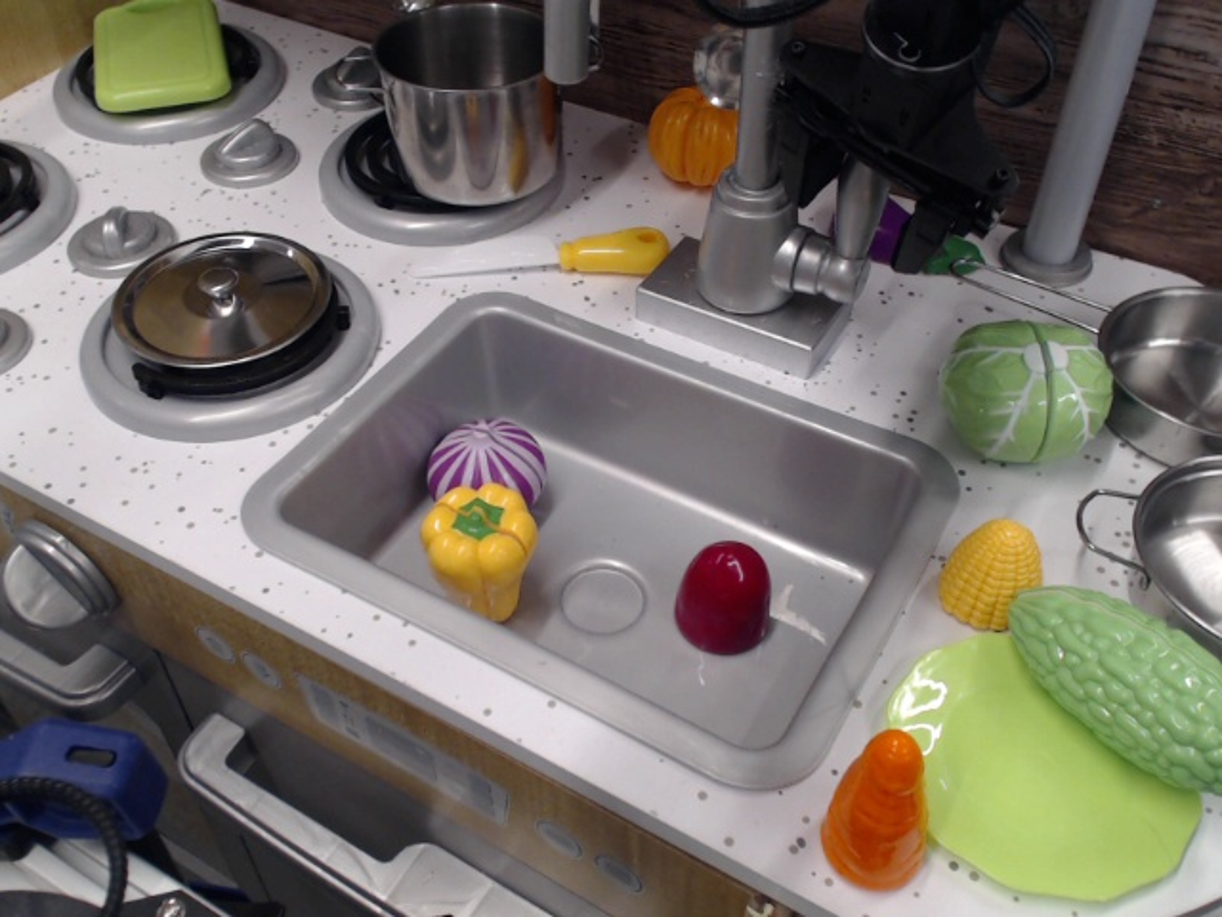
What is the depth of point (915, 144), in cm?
41.8
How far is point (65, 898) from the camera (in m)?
0.27
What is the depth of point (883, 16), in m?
0.38
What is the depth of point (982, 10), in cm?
35.5
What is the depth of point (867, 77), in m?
0.41
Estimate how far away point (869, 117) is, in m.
0.42
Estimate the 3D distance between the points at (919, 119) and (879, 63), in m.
0.03
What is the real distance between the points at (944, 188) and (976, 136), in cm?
2.2
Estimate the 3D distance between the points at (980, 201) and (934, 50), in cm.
7.5
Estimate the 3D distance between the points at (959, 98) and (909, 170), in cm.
3.1
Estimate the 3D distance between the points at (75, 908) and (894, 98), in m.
0.35
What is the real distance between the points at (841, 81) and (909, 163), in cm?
4.0
